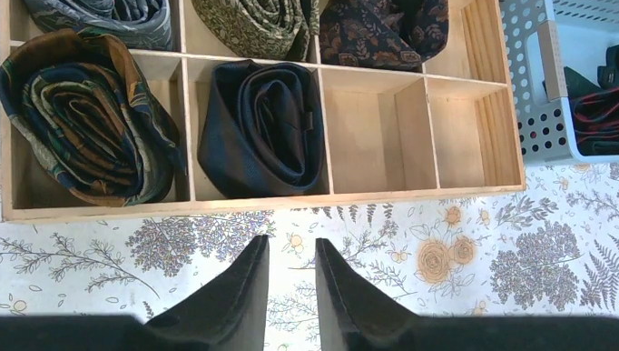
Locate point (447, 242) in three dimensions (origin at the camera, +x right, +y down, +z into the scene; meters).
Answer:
(0.146, 0.071, 0.412)

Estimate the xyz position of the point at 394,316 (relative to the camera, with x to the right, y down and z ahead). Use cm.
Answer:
(1.7, 2.8, 7.6)

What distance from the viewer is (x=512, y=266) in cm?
44.2

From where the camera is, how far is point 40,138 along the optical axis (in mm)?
228

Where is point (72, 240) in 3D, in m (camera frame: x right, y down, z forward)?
(-0.175, 0.048, 0.279)

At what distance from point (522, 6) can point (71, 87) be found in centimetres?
44.0

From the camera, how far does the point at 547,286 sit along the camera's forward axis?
1.503 feet

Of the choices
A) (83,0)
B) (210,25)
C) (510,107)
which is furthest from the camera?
(510,107)

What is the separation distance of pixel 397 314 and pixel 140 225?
0.267 metres

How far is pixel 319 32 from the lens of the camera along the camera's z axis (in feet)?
1.155

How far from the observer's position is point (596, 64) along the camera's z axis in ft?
1.841

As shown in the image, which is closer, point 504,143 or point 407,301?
point 407,301

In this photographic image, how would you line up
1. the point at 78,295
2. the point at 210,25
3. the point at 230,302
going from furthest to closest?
the point at 210,25 > the point at 78,295 > the point at 230,302

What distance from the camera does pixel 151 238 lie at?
0.985ft

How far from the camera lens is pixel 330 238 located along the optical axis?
360 mm

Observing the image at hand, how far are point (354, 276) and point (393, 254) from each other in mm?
295

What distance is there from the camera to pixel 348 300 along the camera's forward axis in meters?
0.086

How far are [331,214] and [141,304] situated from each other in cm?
17.8

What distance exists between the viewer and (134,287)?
0.290 meters

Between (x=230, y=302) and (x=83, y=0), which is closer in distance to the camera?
(x=230, y=302)

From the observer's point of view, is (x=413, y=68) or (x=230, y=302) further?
(x=413, y=68)

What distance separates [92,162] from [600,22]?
2.123ft

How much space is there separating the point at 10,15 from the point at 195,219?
0.183 metres
